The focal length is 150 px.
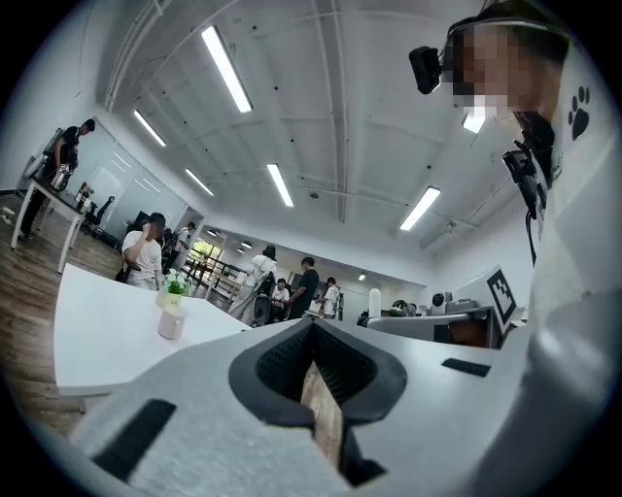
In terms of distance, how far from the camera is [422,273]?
135.54 inches

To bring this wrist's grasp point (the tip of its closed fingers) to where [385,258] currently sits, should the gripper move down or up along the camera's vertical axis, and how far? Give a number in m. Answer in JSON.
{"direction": "down", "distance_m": 0.272}

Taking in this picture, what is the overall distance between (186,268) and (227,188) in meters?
3.432

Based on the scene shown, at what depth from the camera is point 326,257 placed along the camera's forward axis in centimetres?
402.1

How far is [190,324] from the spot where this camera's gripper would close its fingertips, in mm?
766

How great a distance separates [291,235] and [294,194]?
1.217 meters

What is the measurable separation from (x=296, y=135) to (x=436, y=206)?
3.168 meters

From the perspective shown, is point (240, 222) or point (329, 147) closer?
point (329, 147)

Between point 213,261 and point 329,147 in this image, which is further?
point 213,261

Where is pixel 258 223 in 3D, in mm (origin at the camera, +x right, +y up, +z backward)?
(-1745, 766, -4666)

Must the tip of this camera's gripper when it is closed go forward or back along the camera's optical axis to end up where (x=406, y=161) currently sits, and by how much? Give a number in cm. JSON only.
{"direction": "forward", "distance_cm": 191.3}

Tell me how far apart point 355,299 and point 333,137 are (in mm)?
4516

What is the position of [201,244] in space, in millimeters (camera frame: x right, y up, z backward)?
(-4222, 103, -4920)

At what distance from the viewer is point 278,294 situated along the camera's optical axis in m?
3.418

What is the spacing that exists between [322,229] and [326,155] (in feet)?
6.792

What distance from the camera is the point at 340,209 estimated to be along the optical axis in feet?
12.343

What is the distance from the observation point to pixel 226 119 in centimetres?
238.5

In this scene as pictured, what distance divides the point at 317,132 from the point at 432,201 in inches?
88.30

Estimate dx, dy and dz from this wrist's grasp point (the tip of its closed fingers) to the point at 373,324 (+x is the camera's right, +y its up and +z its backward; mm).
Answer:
(47, -15, -4)

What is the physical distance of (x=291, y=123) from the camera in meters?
2.215

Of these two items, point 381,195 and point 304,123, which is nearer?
point 304,123

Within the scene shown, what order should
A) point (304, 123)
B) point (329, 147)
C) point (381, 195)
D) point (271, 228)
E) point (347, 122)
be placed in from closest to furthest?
1. point (347, 122)
2. point (304, 123)
3. point (329, 147)
4. point (381, 195)
5. point (271, 228)

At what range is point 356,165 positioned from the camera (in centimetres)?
234.4

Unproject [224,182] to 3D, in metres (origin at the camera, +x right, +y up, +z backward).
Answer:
(-3.155, 2.392, -4.696)

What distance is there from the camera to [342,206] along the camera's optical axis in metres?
3.610

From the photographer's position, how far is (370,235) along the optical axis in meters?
3.977

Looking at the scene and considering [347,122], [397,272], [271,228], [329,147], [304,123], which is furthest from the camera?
[271,228]
